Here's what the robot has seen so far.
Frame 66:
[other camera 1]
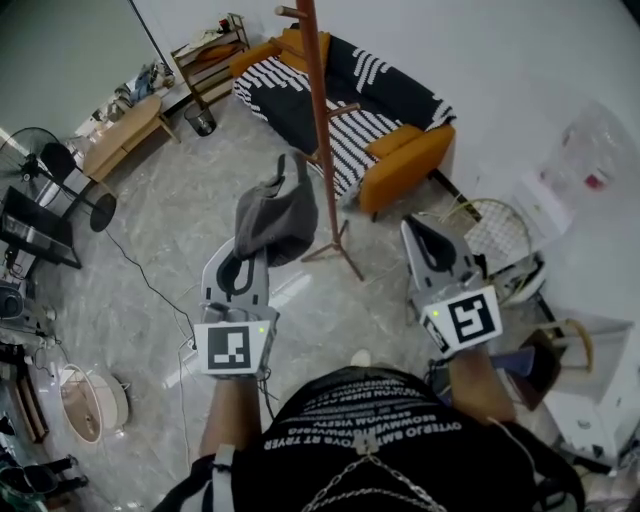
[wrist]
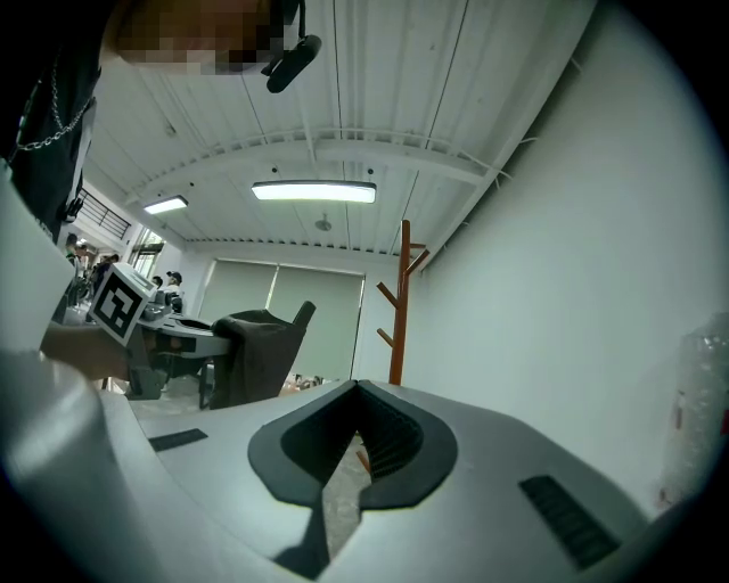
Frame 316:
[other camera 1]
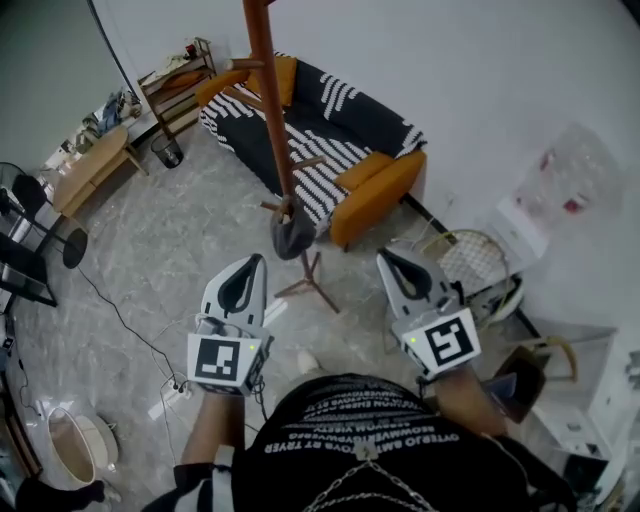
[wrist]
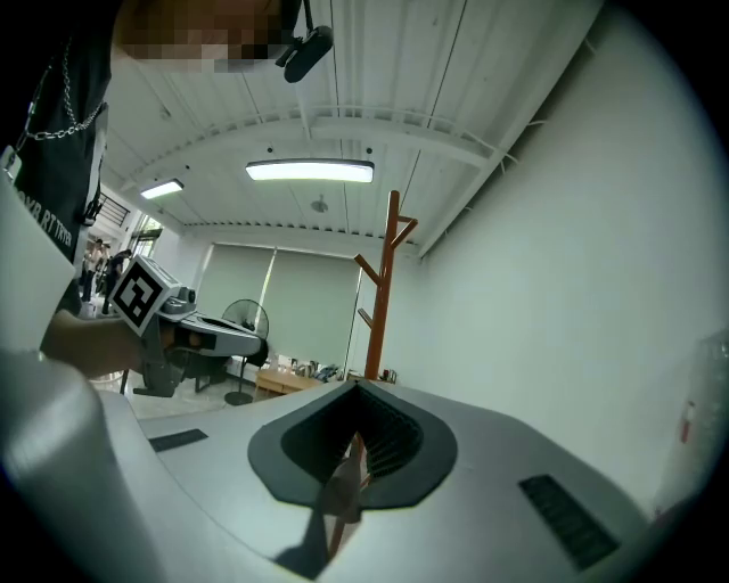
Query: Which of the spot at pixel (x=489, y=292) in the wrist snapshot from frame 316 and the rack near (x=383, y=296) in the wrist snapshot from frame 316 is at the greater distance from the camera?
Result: The spot at pixel (x=489, y=292) in the wrist snapshot from frame 316.
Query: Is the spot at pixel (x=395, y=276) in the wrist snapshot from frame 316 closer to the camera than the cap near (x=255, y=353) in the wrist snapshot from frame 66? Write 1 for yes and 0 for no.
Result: 0
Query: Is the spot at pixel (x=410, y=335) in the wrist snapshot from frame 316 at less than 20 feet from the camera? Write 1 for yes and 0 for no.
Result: 1
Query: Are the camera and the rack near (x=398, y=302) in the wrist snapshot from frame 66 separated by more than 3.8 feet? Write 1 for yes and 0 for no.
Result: 0
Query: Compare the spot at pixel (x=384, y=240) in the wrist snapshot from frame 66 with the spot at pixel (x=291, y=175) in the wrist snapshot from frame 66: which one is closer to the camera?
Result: The spot at pixel (x=291, y=175) in the wrist snapshot from frame 66.
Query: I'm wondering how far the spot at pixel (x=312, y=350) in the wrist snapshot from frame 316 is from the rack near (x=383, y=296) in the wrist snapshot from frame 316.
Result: Around 8 feet.
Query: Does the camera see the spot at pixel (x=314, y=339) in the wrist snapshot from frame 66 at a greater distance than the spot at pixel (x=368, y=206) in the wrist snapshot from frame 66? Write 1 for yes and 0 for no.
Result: 1
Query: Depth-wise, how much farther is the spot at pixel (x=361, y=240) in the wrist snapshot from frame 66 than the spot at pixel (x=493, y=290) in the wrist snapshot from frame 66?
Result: Around 5 feet.
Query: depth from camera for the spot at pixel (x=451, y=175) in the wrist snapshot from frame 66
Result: Around 4 feet.
